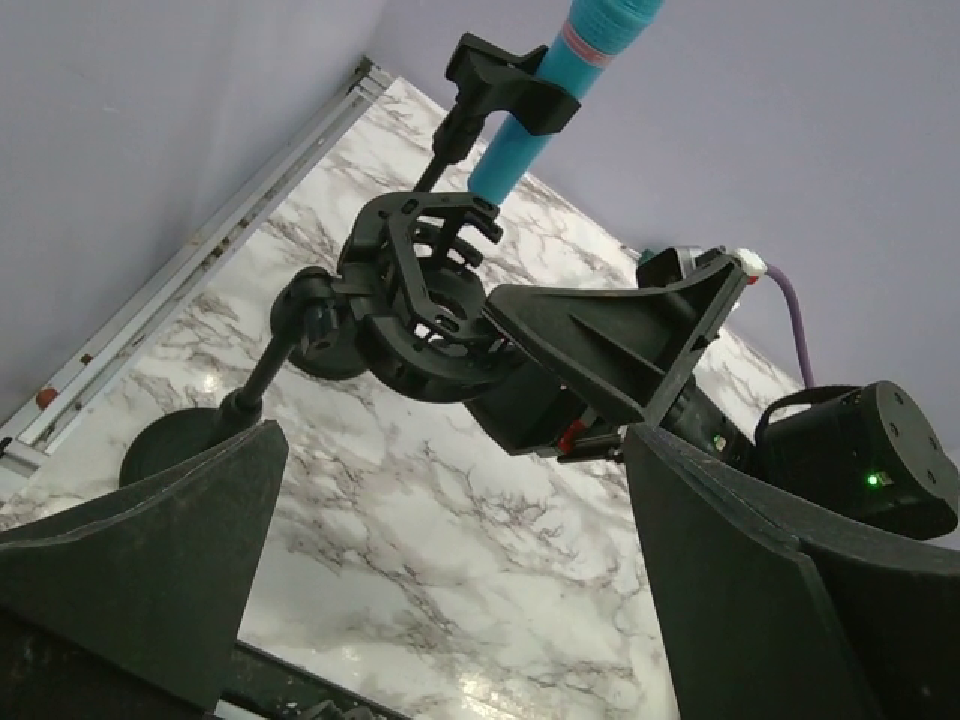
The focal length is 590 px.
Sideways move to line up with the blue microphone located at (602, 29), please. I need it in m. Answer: 0.072 m right
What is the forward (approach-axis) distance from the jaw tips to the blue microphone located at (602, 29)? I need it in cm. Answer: 26.7 cm
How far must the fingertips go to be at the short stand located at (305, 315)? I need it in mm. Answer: 131 mm
